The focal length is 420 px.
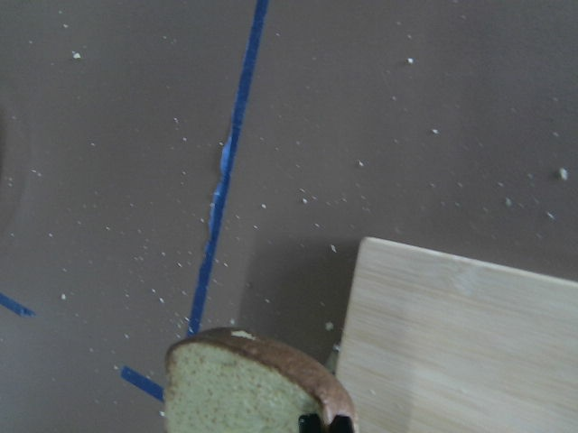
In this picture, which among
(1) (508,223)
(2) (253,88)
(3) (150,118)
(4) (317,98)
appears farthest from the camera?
(3) (150,118)

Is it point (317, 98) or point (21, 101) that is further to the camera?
point (21, 101)

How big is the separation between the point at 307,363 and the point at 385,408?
7.5cm

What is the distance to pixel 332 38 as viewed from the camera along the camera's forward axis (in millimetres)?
258

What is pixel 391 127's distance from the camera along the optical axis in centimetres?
23.8

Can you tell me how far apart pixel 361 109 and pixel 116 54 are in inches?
8.88

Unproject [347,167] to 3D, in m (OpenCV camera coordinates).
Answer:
(0.034, -0.028, 0.248)

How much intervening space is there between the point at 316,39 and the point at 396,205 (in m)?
0.117

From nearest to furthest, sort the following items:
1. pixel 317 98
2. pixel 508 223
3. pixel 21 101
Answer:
pixel 508 223 < pixel 317 98 < pixel 21 101

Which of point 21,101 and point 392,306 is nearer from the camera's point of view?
point 392,306

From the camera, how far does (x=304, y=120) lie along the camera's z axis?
0.263 m

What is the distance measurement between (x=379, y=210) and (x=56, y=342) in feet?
1.006

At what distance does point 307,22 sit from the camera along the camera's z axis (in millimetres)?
267

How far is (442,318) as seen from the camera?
20.1 centimetres

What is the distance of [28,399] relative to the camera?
0.377 m

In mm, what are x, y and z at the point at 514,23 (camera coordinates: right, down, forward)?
(114, -98, 211)

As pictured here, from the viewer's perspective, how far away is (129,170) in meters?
0.334

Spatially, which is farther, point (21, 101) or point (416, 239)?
point (21, 101)

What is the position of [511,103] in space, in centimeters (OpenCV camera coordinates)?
(11.2, -5.6, 21.0)

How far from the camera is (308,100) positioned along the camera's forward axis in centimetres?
26.3

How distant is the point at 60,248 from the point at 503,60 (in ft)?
1.203

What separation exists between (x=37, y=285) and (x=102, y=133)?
0.156 m

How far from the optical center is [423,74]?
231 mm
